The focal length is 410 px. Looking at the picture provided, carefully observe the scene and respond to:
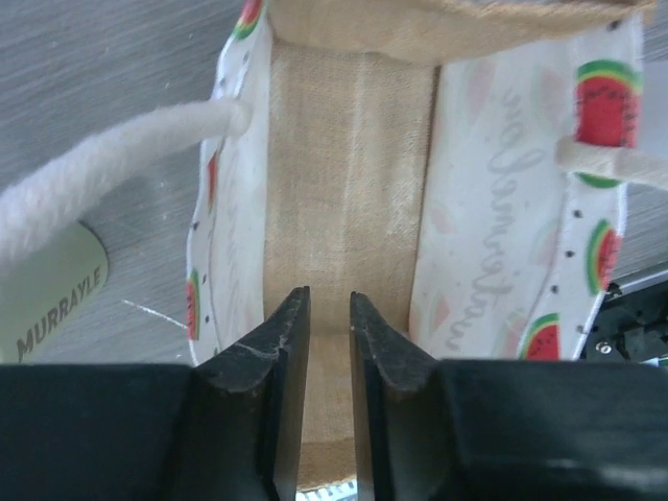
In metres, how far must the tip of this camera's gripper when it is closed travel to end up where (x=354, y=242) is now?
0.154

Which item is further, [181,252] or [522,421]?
[181,252]

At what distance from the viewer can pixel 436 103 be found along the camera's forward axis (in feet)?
0.870

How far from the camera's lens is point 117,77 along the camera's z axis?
9.74 inches

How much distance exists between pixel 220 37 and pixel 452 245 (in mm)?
190

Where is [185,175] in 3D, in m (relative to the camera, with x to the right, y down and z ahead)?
(-0.099, -0.051, 0.272)

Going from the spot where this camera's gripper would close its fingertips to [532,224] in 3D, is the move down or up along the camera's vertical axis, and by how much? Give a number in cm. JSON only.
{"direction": "up", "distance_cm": 3.0}

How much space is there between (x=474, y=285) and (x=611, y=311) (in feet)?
0.643

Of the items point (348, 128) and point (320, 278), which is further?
point (320, 278)

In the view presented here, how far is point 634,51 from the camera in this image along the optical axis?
0.140m

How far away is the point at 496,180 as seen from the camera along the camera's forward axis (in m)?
0.217

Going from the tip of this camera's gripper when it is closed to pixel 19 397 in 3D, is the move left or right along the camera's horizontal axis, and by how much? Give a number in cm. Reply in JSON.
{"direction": "left", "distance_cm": 2.4}

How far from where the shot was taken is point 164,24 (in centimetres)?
24.0

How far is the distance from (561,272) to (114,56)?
0.272 m

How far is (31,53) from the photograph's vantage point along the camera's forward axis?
0.781 feet

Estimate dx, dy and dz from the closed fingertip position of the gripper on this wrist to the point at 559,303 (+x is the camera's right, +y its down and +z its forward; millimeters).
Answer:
(102, 6, 30)

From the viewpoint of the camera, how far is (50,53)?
0.239 meters

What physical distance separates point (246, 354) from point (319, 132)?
0.209m

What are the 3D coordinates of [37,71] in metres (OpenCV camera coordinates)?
(-0.177, -0.108, 0.241)

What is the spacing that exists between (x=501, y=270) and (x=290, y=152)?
151mm

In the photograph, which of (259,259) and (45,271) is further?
(259,259)

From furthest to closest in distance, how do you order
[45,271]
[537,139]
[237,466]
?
1. [45,271]
2. [537,139]
3. [237,466]

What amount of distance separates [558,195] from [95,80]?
10.46 inches

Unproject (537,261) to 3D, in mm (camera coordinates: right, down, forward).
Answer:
(95, 4, 191)

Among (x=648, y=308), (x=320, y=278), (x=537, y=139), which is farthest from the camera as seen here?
(x=648, y=308)

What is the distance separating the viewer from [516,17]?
0.163m

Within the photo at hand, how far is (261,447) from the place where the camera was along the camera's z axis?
2.43 inches
